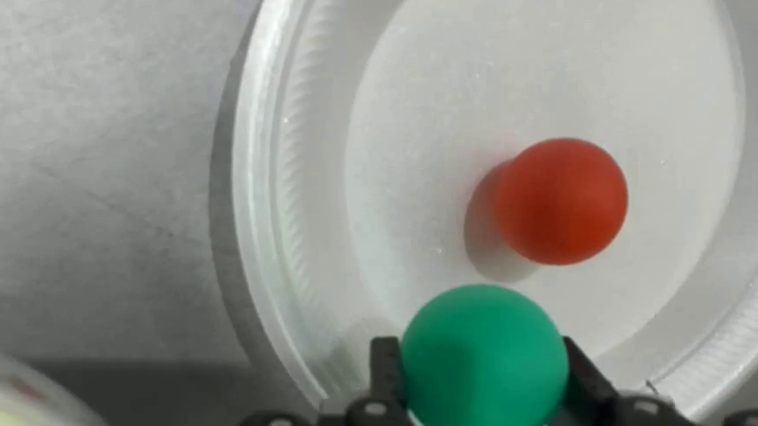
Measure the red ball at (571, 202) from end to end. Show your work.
True size ≈ 3.9 cm
Endpoints: (492, 202), (627, 202)
Size in pixels = 627 − 492 = 135 px
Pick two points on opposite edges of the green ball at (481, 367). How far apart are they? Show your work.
True size ≈ 3.7 cm
Endpoints: (406, 377), (566, 357)
Size in pixels = √((566 − 406)² + (377 − 357)²) = 161 px
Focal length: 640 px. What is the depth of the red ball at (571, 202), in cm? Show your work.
Distance from the camera = focal length × true size / size in pixels = 640 × 3.9 / 135 = 18.5 cm
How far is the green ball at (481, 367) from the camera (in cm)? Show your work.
Distance from the camera = focal length × true size / size in pixels = 640 × 3.7 / 161 = 14.7 cm
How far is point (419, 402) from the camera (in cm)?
14.5
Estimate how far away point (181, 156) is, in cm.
18.8
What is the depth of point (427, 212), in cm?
21.3
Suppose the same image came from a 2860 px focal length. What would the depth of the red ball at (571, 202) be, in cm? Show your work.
Distance from the camera = focal length × true size / size in pixels = 2860 × 3.9 / 135 = 82.6 cm
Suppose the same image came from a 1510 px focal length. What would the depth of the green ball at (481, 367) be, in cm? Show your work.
Distance from the camera = focal length × true size / size in pixels = 1510 × 3.7 / 161 = 34.7 cm
